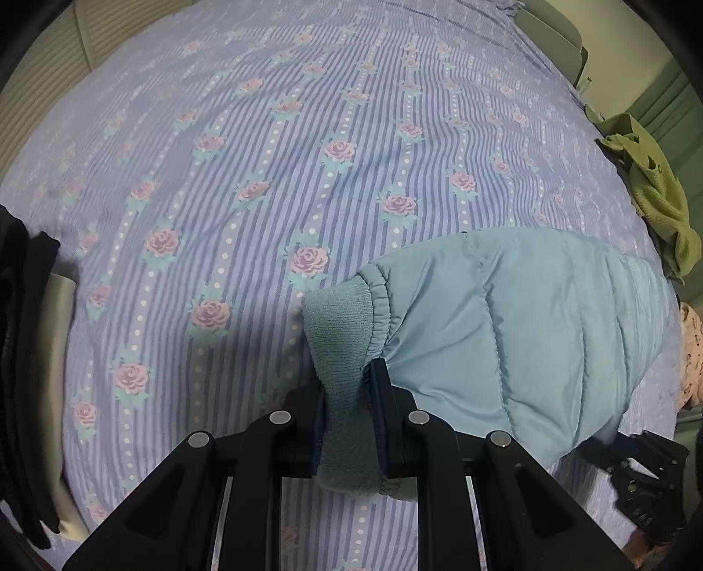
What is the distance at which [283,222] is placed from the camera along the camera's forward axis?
0.157 metres

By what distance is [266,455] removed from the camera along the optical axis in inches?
2.43

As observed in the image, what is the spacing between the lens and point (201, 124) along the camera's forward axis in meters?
0.166

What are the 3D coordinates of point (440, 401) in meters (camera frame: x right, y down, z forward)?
(0.048, 0.053, 0.127)

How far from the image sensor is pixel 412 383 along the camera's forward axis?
129 mm

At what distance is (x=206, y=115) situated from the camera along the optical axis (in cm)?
16.9

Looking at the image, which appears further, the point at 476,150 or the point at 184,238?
the point at 476,150

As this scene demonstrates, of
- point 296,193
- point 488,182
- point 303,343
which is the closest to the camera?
point 303,343

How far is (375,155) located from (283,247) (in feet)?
0.325

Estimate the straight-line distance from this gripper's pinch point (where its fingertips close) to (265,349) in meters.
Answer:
0.045

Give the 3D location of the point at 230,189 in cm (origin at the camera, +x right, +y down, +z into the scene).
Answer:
(-7.7, -7.2, 15.7)

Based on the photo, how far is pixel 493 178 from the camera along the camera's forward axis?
197 mm

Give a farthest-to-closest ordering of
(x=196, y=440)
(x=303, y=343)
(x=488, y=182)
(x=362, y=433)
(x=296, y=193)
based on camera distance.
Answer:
(x=488, y=182)
(x=296, y=193)
(x=303, y=343)
(x=362, y=433)
(x=196, y=440)

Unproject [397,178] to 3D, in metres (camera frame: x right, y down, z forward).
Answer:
(0.036, -0.085, 0.176)

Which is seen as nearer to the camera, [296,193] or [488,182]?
[296,193]

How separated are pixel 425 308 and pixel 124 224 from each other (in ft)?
0.683

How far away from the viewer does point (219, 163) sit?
0.160 meters

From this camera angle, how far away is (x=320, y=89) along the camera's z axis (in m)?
0.193

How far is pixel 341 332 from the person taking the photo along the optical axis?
0.408ft

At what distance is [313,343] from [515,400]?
0.128 m

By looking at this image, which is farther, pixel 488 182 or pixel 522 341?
pixel 488 182

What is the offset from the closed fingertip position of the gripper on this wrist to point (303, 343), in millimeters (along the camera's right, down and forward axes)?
(-23, -11, 12)

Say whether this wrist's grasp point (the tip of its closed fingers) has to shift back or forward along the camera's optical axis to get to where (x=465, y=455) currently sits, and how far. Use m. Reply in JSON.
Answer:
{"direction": "back", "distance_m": 0.064}

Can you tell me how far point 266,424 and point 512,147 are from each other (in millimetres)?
327

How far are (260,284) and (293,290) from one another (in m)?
0.019

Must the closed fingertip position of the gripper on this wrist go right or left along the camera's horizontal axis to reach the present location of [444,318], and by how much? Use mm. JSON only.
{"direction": "right", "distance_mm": 52}

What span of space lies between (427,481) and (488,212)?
19.5 cm
